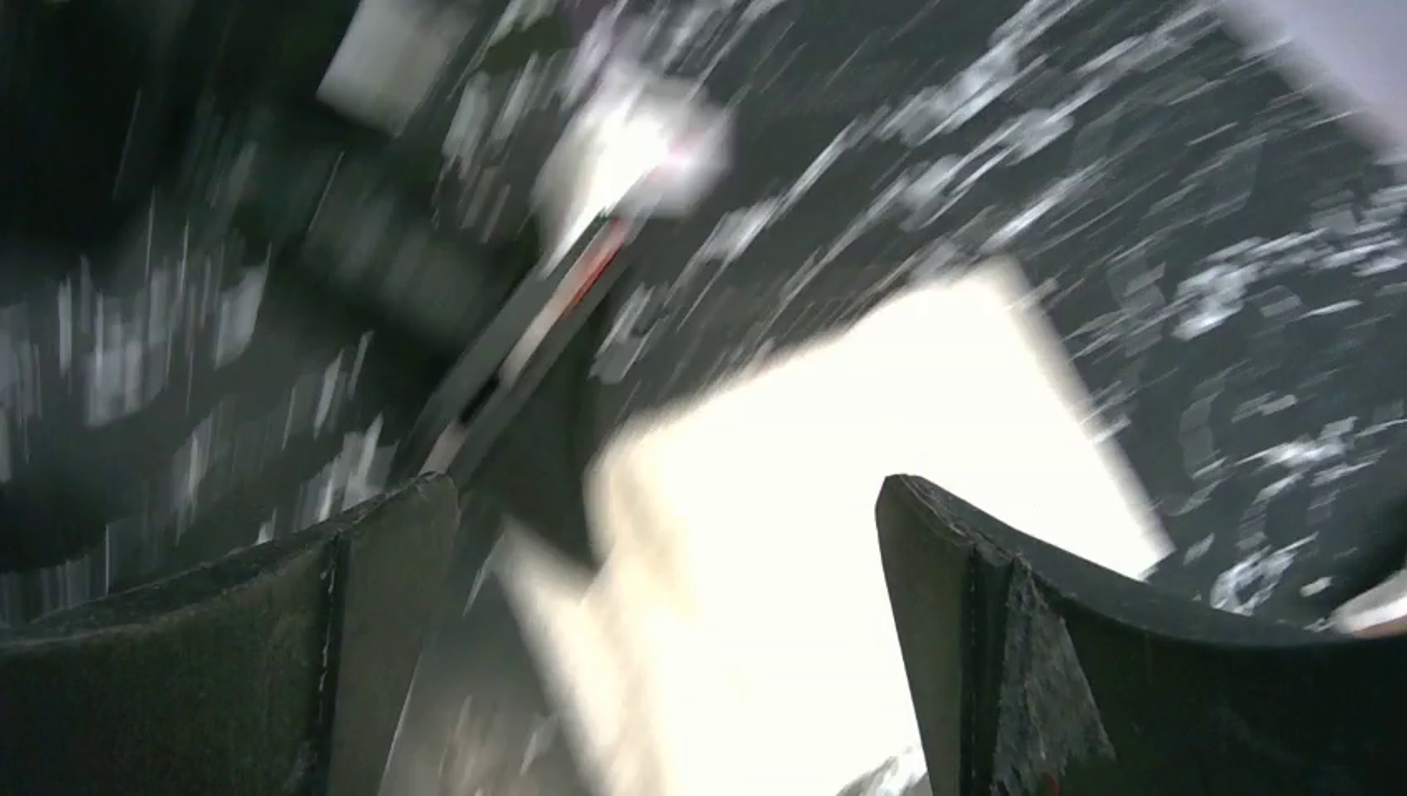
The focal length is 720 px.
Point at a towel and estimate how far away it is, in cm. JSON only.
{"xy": [720, 650], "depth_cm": 28.4}
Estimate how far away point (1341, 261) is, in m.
0.40
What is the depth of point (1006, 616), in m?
0.09
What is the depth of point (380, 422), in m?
0.31
